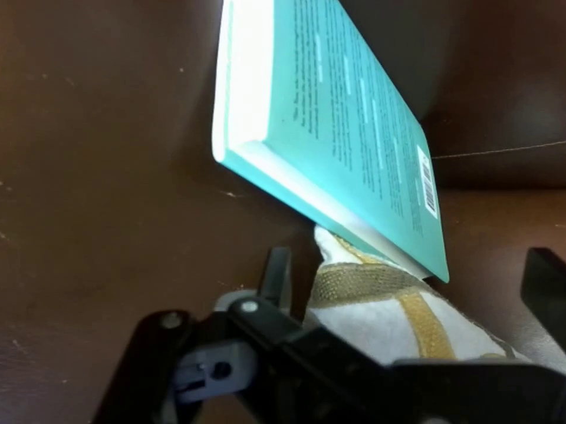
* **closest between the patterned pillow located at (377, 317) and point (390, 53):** patterned pillow located at (377, 317)
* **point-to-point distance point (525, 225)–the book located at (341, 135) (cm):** 34.0
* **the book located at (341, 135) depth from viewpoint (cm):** 22.1
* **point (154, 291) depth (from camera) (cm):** 17.3
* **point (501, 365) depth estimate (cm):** 9.1
